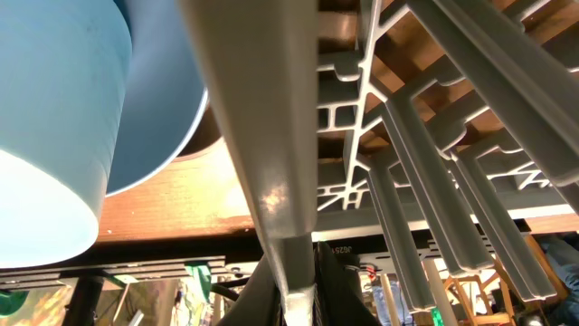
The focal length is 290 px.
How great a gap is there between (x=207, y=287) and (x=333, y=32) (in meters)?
0.29

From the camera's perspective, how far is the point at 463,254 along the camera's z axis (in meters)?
0.10

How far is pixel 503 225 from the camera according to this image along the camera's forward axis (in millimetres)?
141

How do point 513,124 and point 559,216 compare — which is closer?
point 513,124

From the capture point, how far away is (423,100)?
15.8 cm

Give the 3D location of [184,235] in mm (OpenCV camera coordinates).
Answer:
(-96, 70, 275)

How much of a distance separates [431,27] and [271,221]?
0.08 metres

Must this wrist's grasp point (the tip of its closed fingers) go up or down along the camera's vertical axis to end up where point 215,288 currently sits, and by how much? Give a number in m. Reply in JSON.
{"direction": "down", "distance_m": 0.098}

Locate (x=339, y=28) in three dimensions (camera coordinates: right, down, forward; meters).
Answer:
(0.022, -0.055, 0.121)

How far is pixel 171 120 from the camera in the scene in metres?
0.11

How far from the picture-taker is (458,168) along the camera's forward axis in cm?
16.7

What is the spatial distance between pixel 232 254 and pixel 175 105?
215mm

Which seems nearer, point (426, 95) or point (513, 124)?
point (513, 124)

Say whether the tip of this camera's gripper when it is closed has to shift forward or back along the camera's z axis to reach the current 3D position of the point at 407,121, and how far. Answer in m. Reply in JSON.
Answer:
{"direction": "forward", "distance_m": 0.038}

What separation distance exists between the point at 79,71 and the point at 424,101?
15.4 centimetres

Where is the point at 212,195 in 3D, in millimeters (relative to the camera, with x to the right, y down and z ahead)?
(-56, 25, 222)

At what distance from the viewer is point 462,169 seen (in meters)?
0.17

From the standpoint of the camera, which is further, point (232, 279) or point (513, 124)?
point (232, 279)

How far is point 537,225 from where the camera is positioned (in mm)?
298

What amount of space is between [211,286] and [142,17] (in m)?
0.27

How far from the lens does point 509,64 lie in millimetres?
77

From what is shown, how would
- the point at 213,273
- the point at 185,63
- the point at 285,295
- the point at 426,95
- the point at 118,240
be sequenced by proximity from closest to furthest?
1. the point at 285,295
2. the point at 185,63
3. the point at 426,95
4. the point at 118,240
5. the point at 213,273

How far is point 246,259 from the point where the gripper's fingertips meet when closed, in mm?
202

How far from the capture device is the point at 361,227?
0.674 feet

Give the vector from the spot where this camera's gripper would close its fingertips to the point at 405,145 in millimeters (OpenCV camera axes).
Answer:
(52, -42, 33)

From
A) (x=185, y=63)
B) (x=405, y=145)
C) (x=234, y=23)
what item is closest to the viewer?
(x=234, y=23)

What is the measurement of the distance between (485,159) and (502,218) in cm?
5.2
